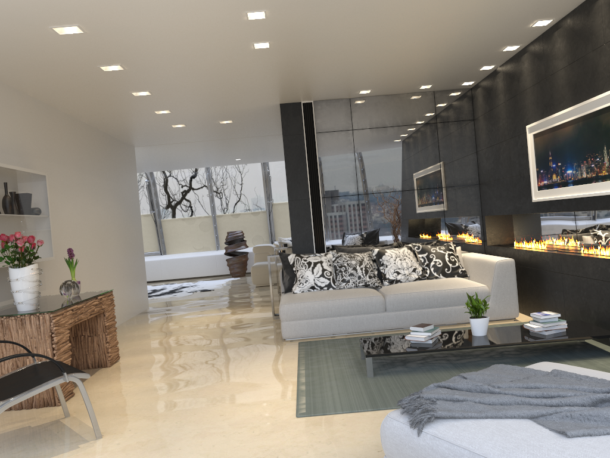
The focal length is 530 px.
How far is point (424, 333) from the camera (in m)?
4.398
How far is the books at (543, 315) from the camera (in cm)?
441.6
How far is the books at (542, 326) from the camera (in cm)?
440.9
